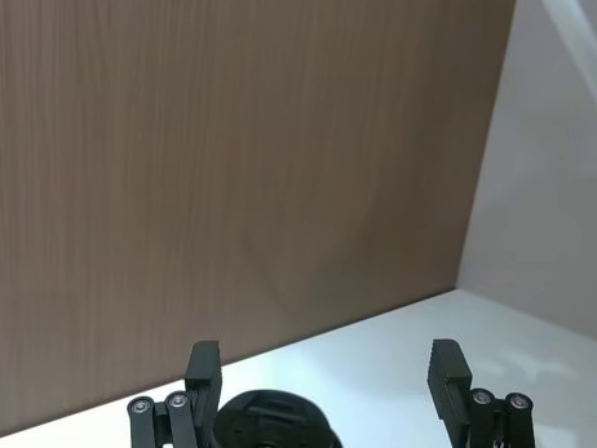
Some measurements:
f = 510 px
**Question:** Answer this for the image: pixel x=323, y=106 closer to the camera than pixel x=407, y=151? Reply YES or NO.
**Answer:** YES

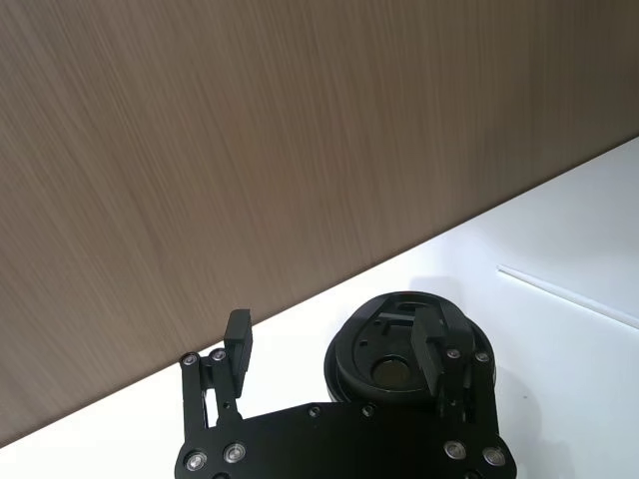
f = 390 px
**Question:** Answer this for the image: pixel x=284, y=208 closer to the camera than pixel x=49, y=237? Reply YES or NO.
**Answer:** NO

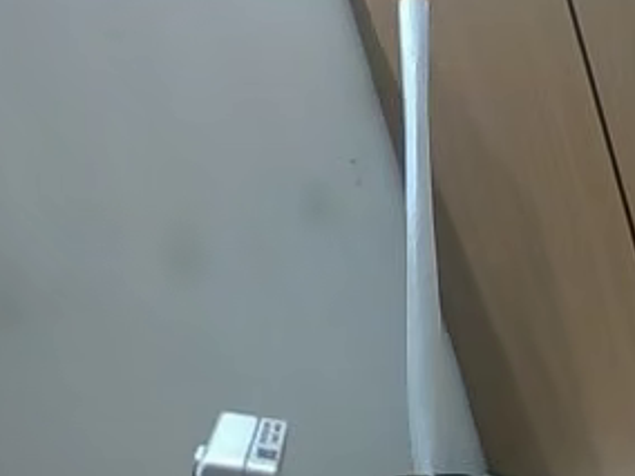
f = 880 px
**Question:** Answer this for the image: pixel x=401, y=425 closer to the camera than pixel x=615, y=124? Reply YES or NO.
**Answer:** NO

